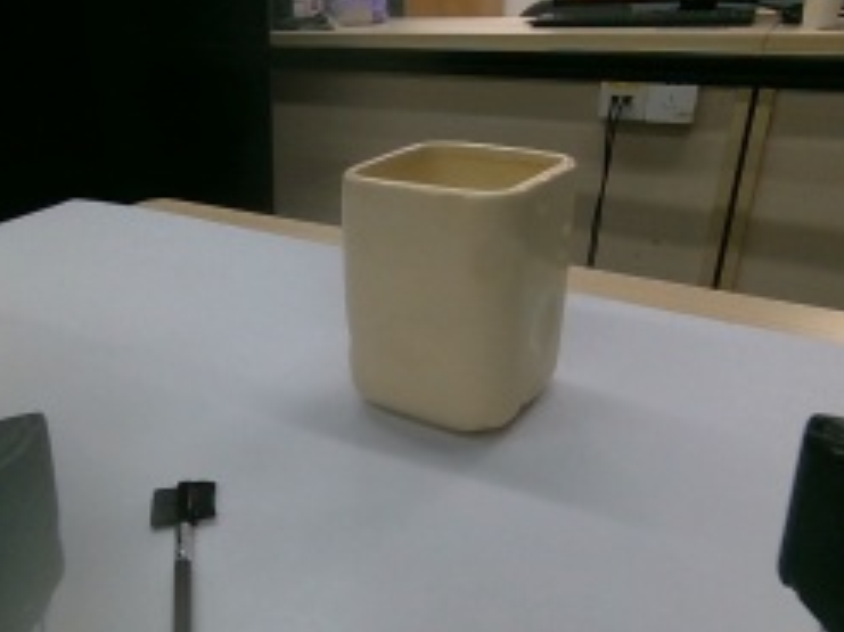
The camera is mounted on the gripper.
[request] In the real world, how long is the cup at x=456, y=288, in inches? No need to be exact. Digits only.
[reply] 5
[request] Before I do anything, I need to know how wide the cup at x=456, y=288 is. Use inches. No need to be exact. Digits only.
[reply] 4
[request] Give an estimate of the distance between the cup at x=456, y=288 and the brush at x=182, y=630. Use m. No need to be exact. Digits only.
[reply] 0.16
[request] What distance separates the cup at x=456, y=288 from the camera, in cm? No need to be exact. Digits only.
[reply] 29
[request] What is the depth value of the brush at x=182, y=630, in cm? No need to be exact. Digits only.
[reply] 24
